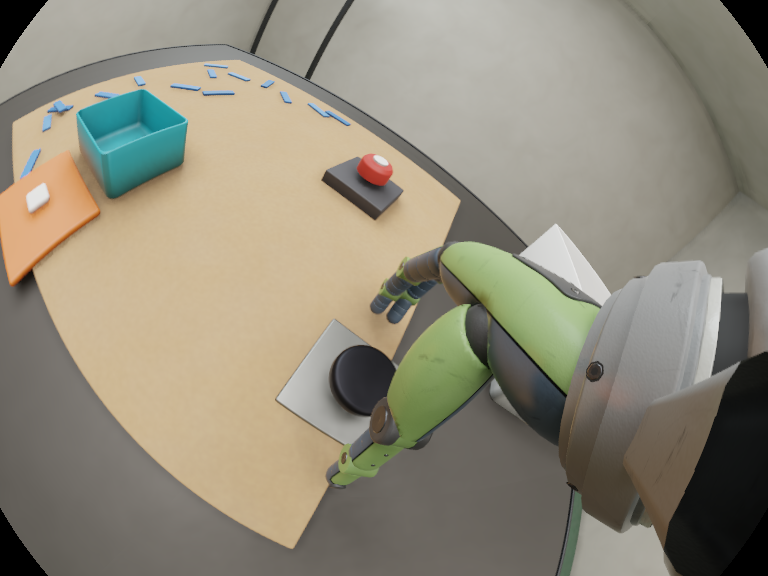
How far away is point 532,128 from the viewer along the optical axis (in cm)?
173.2

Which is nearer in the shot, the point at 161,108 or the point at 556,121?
the point at 161,108

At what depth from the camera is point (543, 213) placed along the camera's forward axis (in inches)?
84.09

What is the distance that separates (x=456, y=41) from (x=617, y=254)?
2519 millimetres

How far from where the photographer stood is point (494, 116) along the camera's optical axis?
180.8cm

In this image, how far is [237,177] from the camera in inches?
9.72

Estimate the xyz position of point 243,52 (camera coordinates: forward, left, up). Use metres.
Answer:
(0.545, 0.463, 0.776)

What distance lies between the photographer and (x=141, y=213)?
16.3 centimetres

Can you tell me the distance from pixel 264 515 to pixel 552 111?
2621 millimetres

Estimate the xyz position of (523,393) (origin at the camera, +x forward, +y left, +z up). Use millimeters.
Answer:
(55, -34, -26)

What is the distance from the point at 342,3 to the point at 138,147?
2.915 m

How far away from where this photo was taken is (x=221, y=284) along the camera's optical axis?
18.1 cm

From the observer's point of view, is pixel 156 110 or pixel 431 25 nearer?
pixel 156 110

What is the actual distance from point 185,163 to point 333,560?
392 millimetres

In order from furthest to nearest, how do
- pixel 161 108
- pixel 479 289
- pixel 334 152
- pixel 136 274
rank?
pixel 334 152
pixel 161 108
pixel 136 274
pixel 479 289

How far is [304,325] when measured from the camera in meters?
0.203

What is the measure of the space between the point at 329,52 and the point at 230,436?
3004 millimetres

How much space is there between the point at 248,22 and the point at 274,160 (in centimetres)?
337.4

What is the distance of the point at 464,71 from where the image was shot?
165.0 centimetres

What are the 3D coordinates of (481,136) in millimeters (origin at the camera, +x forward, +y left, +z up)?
(1964, -851, 1323)

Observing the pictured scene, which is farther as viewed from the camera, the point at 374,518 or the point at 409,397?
the point at 374,518

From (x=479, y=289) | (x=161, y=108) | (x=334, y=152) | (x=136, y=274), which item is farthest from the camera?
(x=334, y=152)

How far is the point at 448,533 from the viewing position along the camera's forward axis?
0.525 feet
